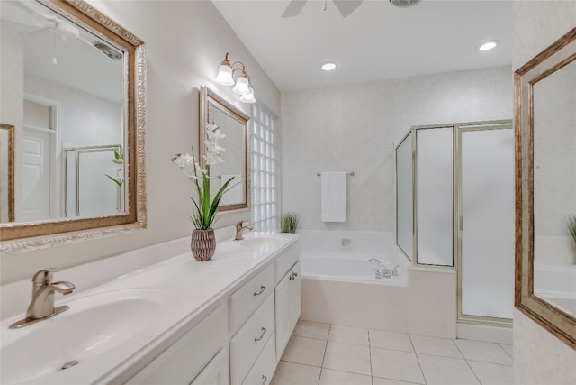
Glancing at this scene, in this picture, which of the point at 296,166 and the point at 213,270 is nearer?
the point at 213,270

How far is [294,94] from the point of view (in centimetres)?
326

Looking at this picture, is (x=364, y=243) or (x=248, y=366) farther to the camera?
(x=364, y=243)

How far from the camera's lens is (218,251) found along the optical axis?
1.45 m

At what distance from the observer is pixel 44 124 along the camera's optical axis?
80cm

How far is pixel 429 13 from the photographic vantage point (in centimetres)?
184

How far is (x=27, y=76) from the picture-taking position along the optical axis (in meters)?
0.76

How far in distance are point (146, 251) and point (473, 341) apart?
244 cm

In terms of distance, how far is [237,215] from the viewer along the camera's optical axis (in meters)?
2.06

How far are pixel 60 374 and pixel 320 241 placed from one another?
2847mm

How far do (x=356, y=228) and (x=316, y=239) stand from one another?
525 mm

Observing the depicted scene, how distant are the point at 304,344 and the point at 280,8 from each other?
2504 mm

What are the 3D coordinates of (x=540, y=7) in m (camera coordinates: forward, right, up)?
(0.83, 0.84, 0.62)

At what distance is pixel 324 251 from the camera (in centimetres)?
314

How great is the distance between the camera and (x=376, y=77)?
113 inches

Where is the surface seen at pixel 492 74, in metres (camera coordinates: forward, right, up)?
(2.67, 2.21, 1.27)

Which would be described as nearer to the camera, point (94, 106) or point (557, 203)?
point (557, 203)

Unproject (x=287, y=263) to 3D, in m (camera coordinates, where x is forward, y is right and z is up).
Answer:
(1.68, 0.00, -0.48)

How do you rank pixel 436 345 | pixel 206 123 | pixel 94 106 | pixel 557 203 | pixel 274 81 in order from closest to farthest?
pixel 557 203 → pixel 94 106 → pixel 206 123 → pixel 436 345 → pixel 274 81

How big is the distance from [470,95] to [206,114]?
2839 millimetres

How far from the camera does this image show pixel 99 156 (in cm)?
97

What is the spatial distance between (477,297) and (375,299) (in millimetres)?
794

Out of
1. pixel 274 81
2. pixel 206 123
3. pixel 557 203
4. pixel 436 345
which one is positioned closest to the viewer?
pixel 557 203
